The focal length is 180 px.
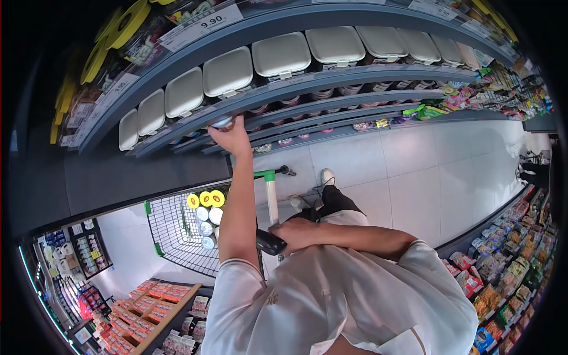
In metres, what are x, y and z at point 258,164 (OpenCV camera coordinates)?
(-0.219, -0.163, 1.436)

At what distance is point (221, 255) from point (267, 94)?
361 mm

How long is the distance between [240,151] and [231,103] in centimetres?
12.5

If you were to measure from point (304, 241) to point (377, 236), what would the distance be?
0.17m

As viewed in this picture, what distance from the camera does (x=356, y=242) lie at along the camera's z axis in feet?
1.22

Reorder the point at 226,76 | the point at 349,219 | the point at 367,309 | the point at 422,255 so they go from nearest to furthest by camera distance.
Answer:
the point at 367,309, the point at 422,255, the point at 226,76, the point at 349,219

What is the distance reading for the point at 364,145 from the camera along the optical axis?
1331mm

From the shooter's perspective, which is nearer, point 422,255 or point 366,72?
point 422,255

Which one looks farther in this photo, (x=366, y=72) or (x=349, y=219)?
(x=349, y=219)

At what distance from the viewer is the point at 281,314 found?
0.657ft

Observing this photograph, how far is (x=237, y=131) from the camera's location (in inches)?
17.40

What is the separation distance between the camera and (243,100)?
37.7 centimetres

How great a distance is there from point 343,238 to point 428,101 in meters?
1.40

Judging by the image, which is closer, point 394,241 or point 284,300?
point 284,300

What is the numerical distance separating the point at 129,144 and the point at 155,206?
2.292 feet

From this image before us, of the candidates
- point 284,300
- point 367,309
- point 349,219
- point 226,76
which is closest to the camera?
point 367,309

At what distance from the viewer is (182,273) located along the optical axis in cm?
185.4

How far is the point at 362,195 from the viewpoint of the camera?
1398 mm

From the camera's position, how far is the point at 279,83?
1.099 ft

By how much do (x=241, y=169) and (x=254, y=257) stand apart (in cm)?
21.3

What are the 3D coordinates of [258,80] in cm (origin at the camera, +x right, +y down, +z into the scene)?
(-6.4, -23.8, 36.2)

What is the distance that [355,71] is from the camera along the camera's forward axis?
331 millimetres

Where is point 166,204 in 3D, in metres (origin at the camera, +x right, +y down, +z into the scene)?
(-0.782, 0.130, 0.996)
